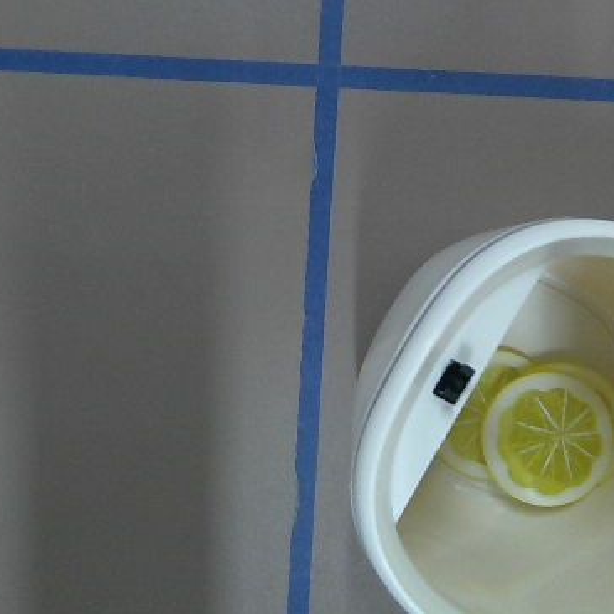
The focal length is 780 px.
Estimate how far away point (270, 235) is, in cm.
35.1
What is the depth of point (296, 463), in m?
0.356
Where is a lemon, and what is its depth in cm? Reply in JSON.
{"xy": [549, 430], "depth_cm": 33.8}
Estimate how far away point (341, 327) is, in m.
0.353
